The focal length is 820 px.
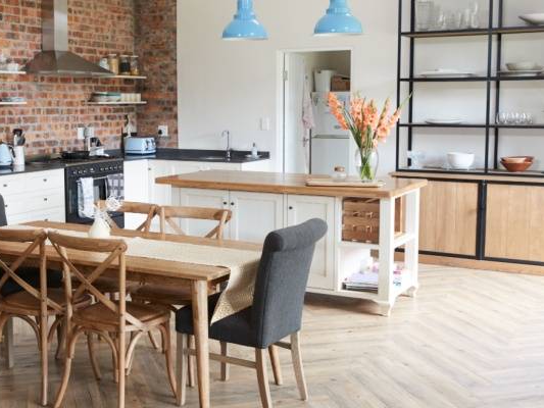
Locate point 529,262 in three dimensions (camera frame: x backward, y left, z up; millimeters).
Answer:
(-6829, -2121, -484)

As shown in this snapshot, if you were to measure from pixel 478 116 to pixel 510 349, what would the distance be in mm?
3055

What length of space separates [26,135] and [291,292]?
188 inches

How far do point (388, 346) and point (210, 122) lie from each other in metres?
4.43

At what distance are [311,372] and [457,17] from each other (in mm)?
4018

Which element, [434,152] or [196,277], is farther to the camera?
[434,152]

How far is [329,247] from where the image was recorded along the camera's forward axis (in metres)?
5.58

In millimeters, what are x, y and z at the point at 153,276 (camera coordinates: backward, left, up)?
(-3714, 536, -331)

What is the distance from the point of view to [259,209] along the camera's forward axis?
5749mm

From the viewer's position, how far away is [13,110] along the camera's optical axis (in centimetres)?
752

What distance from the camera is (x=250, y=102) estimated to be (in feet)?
27.9

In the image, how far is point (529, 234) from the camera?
22.3 ft

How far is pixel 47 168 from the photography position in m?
7.12

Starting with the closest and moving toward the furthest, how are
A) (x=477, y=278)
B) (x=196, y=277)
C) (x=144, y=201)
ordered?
(x=196, y=277)
(x=477, y=278)
(x=144, y=201)

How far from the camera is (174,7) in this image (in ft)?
28.8

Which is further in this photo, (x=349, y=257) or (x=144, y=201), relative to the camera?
(x=144, y=201)

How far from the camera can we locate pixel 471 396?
13.4 feet

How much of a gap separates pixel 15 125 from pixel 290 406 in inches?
184

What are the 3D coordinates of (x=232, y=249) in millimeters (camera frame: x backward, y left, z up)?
(-4137, 201, -229)

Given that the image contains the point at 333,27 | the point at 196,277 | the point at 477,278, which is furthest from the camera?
the point at 477,278

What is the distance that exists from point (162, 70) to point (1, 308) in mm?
5229

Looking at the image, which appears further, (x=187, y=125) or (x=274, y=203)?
(x=187, y=125)

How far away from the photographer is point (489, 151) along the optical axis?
7380 millimetres
